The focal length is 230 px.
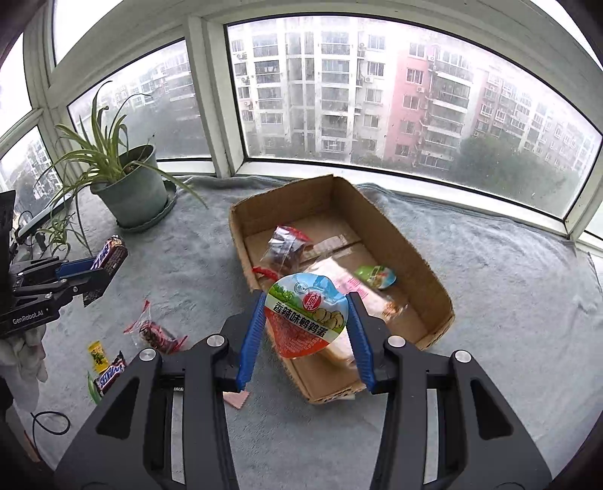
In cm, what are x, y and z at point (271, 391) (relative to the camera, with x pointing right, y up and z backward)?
(-3.2, -15.7, -20.0)

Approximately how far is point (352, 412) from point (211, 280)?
237 mm

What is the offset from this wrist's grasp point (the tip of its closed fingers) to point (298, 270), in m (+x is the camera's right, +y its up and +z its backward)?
(-0.007, -0.003, -0.158)

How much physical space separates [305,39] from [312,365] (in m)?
0.44

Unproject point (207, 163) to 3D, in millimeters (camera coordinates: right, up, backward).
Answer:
(-212, 166, -467)

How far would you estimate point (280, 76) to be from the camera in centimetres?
31.9

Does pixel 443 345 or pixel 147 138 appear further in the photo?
pixel 147 138

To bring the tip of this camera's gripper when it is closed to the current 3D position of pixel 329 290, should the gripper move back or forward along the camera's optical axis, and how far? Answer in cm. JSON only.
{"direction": "back", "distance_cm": 1.9}

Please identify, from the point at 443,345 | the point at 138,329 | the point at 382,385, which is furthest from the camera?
the point at 138,329

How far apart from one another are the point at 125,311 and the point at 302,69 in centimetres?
46.3

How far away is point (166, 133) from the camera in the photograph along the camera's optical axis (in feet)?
1.43

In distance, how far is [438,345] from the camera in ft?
0.72

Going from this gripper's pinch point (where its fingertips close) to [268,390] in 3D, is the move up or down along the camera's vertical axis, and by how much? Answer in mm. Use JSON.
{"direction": "down", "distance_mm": 120}

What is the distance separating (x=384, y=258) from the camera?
28.5cm

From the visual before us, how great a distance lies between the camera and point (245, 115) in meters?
0.39

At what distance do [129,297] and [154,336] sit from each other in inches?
4.78

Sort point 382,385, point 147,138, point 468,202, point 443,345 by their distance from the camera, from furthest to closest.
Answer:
point 147,138 → point 468,202 → point 443,345 → point 382,385

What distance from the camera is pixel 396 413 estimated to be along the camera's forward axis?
0.148 feet

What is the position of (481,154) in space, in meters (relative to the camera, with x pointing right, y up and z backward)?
(0.335, 0.158, -0.318)

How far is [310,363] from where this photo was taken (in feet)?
0.72

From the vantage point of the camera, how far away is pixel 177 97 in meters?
0.37

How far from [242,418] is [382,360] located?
7.85 inches

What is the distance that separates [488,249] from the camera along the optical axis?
0.30 metres

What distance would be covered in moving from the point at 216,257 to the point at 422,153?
0.39 m

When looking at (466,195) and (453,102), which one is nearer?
(453,102)

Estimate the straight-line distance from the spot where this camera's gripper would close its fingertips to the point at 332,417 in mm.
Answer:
153
